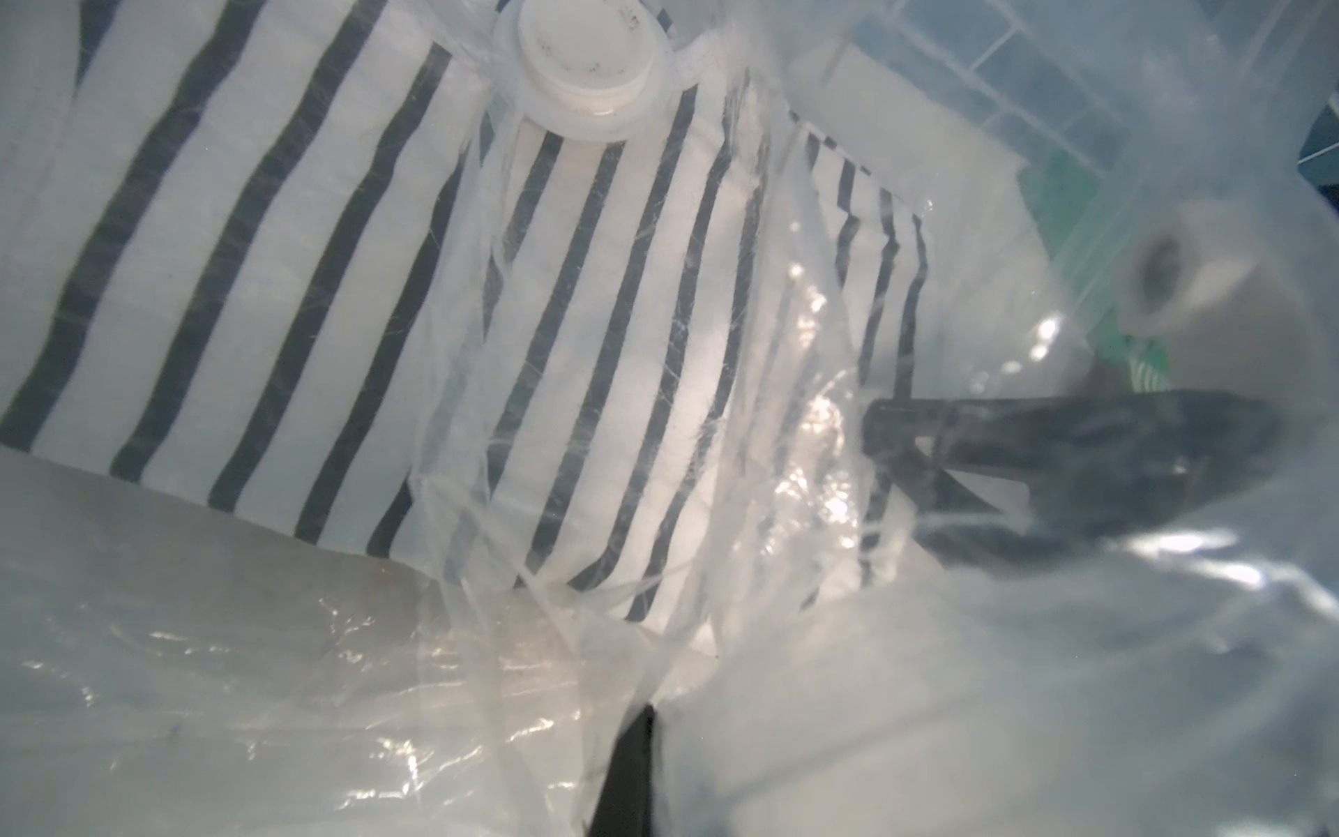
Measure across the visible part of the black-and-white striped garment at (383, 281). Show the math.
Physical span: about 16.1 cm
Edges: (322, 545), (438, 44)
Apparent span = sqrt((438 - 322)^2 + (545 - 44)^2) = 514 px
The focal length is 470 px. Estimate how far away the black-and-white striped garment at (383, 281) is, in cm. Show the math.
Distance = focal length * physical span / apparent span = 470 * 16.1 / 514 = 14.7 cm
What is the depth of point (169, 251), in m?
0.133
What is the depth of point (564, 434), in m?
0.154
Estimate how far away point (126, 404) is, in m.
0.125
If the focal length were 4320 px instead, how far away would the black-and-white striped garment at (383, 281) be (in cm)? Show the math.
Distance = focal length * physical span / apparent span = 4320 * 16.1 / 514 = 135.3 cm
